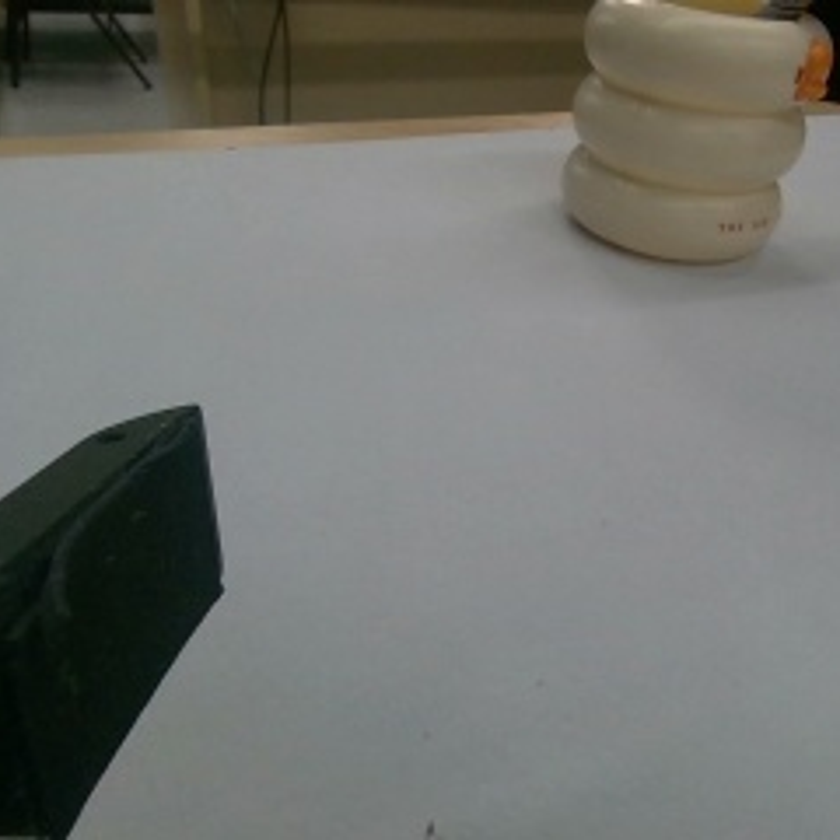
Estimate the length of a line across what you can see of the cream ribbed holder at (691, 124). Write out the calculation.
Actual size ≈ 9.6 cm
Opposite edges: (576, 117), (801, 151)
Apparent size = sqrt((801 - 576)^2 + (151 - 117)^2) = 228 px
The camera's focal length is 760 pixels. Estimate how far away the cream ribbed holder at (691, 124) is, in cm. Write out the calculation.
Distance = focal length * actual size / apparent size = 760 * 9.6 / 228 = 32.0 cm
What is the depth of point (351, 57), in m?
1.47
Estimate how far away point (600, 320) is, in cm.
29.2
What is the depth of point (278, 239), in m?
0.32
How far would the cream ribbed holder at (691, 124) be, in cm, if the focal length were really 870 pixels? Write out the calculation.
Distance = focal length * actual size / apparent size = 870 * 9.6 / 228 = 36.6 cm
